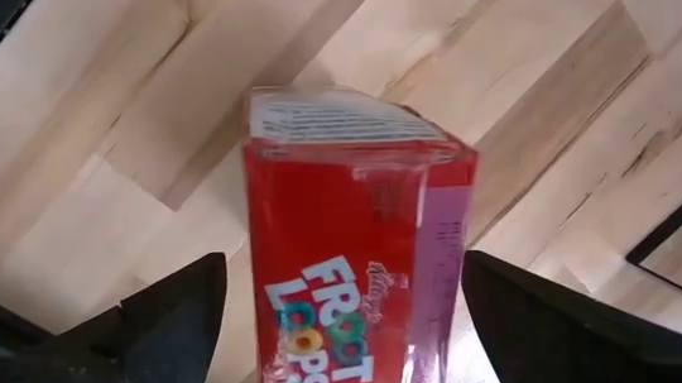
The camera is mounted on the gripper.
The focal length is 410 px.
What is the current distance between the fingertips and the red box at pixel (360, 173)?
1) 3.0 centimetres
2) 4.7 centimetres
2
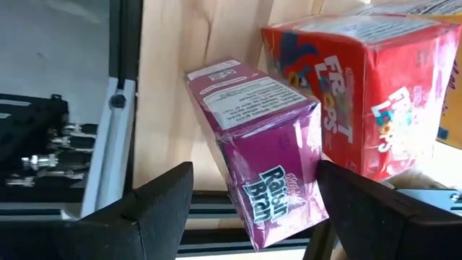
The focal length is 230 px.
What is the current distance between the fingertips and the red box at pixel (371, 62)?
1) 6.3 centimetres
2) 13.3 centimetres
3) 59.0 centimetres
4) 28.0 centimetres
1
